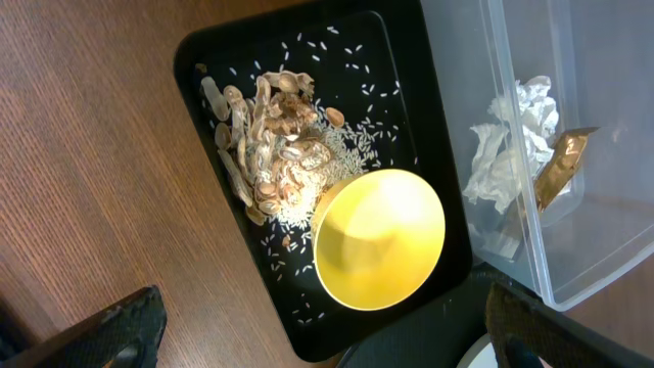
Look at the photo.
Of the scraps at (276, 153) and the bowl at (378, 240), the one closer to the gripper's fingertips is the scraps.
